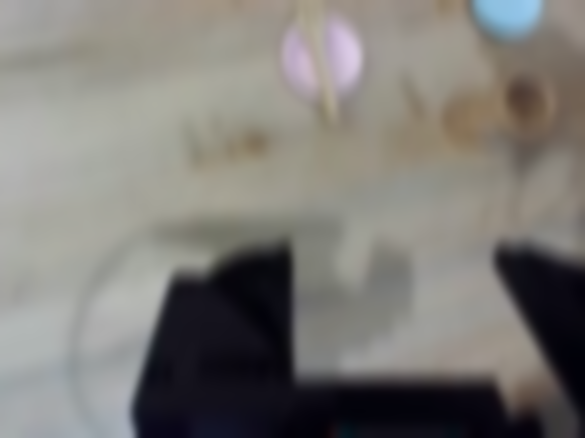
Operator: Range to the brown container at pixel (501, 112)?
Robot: 40.0 centimetres.
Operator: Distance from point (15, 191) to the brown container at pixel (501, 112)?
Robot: 43.9 centimetres.
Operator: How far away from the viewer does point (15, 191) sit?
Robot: 39.3 centimetres.
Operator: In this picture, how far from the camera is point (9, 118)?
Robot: 39.7 centimetres.
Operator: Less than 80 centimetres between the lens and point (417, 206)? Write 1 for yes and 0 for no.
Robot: 1
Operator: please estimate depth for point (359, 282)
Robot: 42.9 centimetres.
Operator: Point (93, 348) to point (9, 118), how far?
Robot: 21.8 centimetres.
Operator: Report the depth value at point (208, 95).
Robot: 42.3 centimetres.
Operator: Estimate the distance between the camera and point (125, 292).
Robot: 39.9 centimetres.
